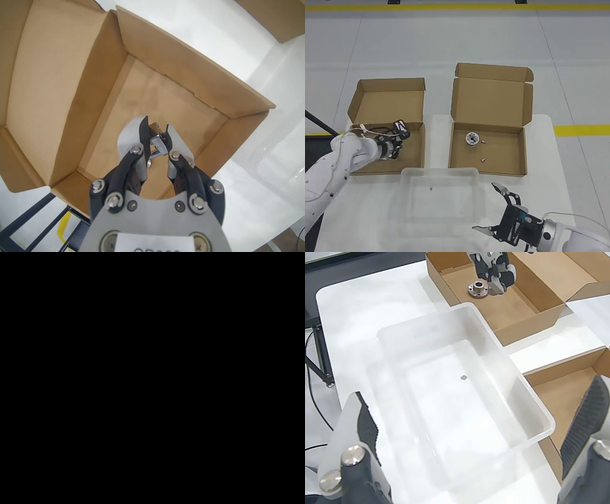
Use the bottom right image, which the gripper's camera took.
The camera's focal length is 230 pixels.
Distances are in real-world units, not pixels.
- What's the spatial distance between point (542, 261) and point (476, 379)?
- approx. 404 mm
- Work out how far point (453, 475) is from the camera's viewpoint.
- approx. 387 mm
- How far is point (519, 286) located from point (453, 475)?
- approx. 497 mm
